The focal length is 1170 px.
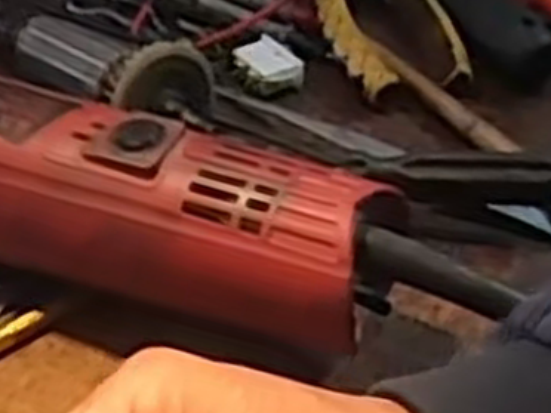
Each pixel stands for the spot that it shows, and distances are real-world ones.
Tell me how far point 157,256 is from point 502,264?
0.137m

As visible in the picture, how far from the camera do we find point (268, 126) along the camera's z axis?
0.483m

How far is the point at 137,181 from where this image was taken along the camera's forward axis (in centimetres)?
36.6

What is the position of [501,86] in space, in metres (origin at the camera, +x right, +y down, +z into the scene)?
(0.096, -0.051, 0.504)

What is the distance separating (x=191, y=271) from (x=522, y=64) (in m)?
0.208

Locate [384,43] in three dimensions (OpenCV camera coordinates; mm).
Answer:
(48, -71, 515)

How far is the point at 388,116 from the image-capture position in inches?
19.55

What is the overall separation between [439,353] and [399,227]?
0.207 ft

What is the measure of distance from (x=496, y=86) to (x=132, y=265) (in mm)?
202

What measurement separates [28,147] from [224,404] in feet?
0.446

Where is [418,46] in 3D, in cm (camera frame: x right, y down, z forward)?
(6.3, -7.0, 51.6)

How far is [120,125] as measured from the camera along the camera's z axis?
37.7 cm

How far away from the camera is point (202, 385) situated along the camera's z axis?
0.291 m

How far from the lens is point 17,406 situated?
387 mm

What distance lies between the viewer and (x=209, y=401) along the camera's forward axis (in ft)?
0.941

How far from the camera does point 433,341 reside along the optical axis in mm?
404

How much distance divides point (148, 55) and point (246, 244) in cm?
12.8

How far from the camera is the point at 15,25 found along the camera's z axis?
521mm
